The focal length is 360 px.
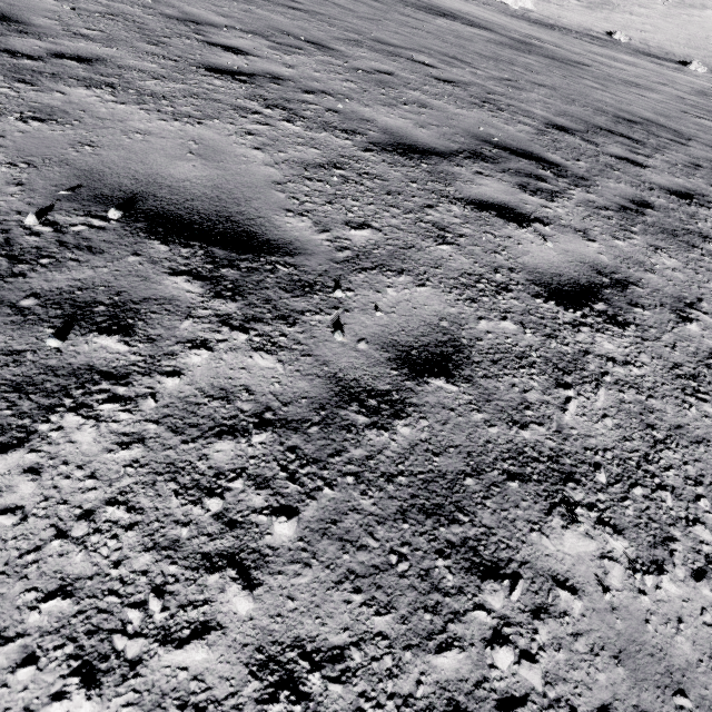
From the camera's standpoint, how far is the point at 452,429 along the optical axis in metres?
1.40

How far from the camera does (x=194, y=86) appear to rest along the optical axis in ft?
10.8

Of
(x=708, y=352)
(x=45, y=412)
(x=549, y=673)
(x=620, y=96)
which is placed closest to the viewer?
(x=549, y=673)

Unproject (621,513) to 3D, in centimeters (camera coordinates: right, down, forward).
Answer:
(99, 59, 133)

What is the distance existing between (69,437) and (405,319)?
1389 millimetres

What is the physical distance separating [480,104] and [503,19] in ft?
74.1

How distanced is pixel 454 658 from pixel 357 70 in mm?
6497

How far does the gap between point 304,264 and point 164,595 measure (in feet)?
4.91

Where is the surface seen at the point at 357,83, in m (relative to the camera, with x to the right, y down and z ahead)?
(0.02, -3.57, 4.67)

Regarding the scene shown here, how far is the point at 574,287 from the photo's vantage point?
240 cm

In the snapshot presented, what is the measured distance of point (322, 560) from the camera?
1.01 m

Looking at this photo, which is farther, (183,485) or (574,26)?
(574,26)

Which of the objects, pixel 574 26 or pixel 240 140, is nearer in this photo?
pixel 240 140

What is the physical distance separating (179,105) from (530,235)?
3.02 m

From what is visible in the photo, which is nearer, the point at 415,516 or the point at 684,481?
the point at 415,516

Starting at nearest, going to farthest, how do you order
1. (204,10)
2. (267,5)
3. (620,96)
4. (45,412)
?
(45,412) < (204,10) < (267,5) < (620,96)

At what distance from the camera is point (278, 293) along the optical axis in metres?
1.70

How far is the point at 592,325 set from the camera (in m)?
2.14

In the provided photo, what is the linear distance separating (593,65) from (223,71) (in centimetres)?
1977

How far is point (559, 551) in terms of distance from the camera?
1.18m

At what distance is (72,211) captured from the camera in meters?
1.75

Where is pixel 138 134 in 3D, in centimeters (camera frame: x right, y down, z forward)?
(-149, -152, 244)

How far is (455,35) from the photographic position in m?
11.5
